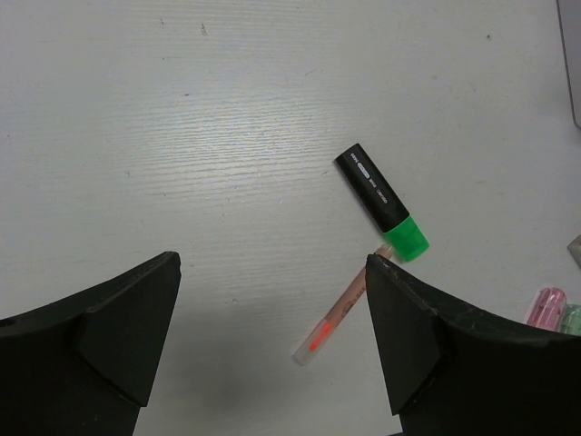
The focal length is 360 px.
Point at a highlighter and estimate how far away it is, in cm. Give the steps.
Location: (394, 222)
Edge pixels: (348, 150), (417, 256)
Size in pixels = √((417 - 348)² + (256 - 150)²) = 126 px
Actual size ≈ 10.4 cm
Distance from the camera = focal length · actual size / size in pixels = 360 · 10.4 / 126 = 29.7 cm
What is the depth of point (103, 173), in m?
0.260
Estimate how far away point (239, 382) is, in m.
0.278
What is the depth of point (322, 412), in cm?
29.1
